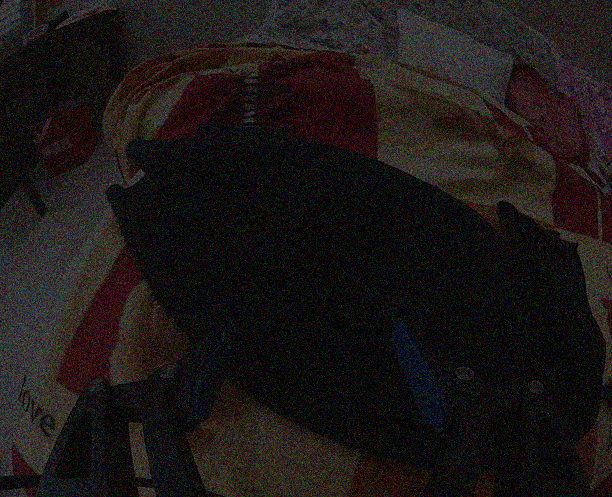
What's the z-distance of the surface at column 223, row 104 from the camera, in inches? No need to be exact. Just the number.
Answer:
9
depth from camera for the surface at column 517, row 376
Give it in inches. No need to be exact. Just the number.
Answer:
4
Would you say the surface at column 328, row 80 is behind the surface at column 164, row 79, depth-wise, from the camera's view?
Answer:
no
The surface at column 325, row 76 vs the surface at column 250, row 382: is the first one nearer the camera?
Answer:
no
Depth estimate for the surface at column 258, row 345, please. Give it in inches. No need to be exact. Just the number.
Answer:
5
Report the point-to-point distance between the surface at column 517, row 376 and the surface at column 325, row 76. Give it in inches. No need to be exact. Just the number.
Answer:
12
